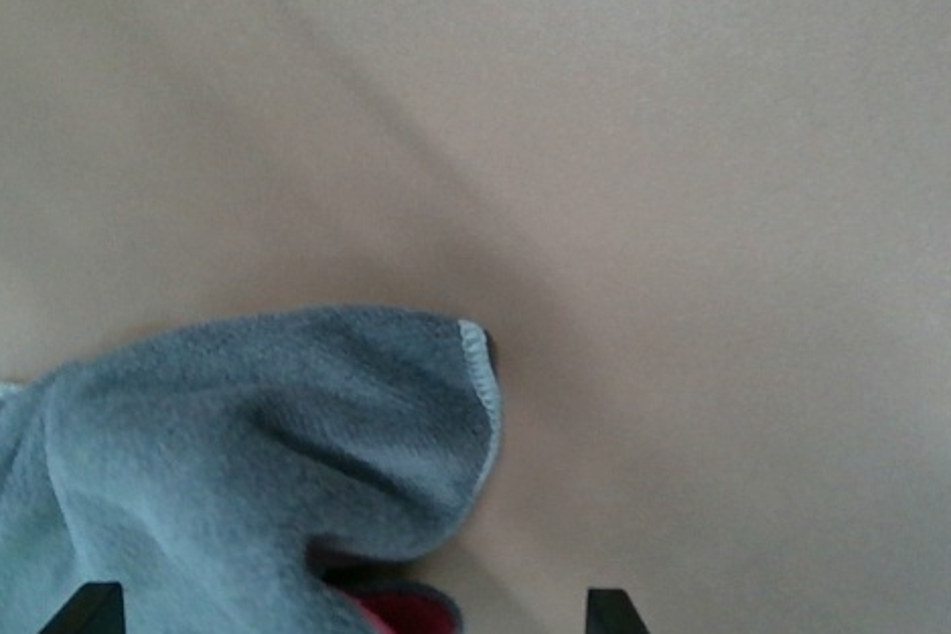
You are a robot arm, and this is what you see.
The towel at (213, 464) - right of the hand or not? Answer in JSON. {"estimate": false}
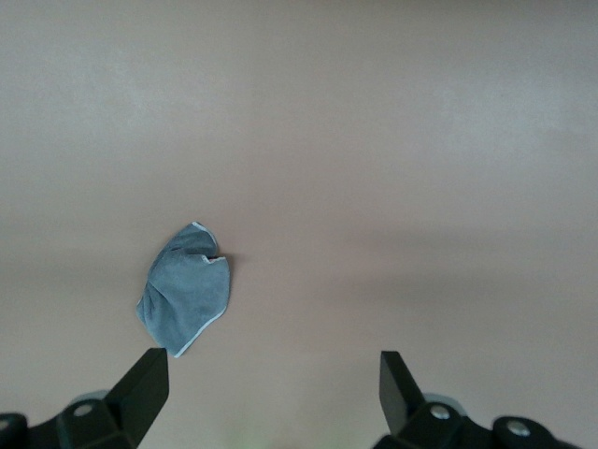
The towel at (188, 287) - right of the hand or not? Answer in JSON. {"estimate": false}
